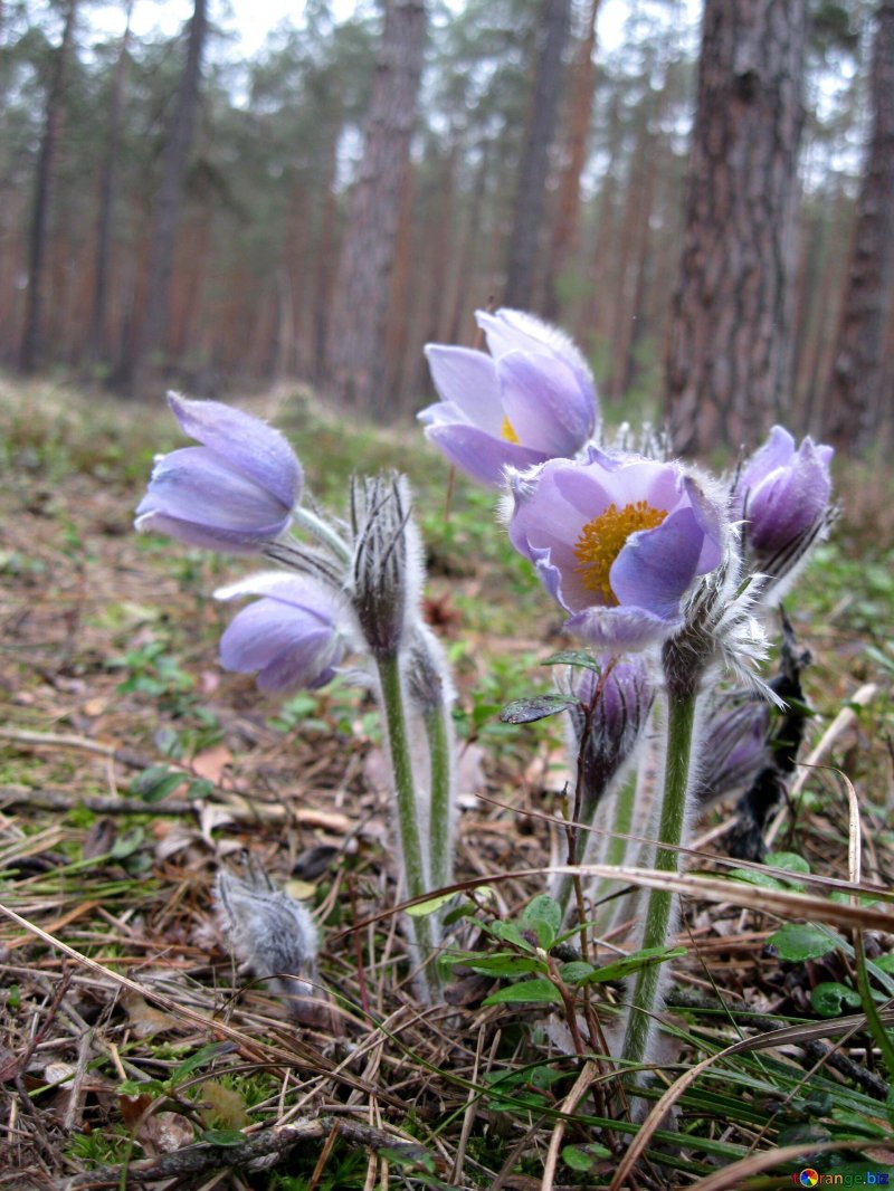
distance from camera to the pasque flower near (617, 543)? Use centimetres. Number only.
25.3
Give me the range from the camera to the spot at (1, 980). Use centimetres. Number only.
29.9
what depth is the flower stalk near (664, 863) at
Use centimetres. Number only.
24.7
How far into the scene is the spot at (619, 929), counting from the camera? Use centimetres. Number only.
30.7
